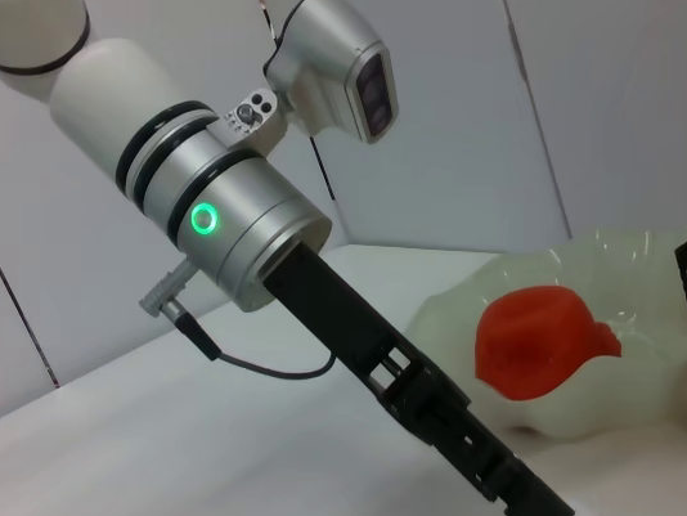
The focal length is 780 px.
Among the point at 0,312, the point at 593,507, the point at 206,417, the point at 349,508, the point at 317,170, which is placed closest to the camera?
the point at 593,507

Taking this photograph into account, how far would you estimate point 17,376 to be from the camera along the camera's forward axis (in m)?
0.848

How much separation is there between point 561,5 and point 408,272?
12.73 inches

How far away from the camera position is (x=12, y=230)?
83.3 cm

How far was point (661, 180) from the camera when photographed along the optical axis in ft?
1.918

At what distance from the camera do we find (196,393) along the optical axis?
696mm

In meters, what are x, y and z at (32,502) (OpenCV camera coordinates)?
(-0.236, 0.186, 0.594)

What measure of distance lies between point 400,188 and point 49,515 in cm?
48.8

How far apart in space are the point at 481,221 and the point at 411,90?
0.487 ft

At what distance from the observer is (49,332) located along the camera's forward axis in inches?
33.95

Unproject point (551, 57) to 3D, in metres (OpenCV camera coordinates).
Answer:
(0.163, -0.157, 0.618)

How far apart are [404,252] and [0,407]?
474mm

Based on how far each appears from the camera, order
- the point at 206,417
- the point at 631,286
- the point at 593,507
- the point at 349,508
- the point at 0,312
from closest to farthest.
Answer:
the point at 593,507
the point at 349,508
the point at 631,286
the point at 206,417
the point at 0,312

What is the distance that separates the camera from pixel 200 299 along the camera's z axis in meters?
0.942

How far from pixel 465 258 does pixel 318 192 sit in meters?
0.267

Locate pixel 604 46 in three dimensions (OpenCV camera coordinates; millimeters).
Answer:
(190, -154, 576)

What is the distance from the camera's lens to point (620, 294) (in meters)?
0.534

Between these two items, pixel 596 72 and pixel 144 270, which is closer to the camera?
pixel 596 72

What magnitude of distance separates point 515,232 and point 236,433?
0.328 m

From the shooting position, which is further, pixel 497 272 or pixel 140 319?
pixel 140 319

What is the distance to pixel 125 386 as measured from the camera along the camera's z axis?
0.781 meters

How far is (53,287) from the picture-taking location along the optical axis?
2.821ft
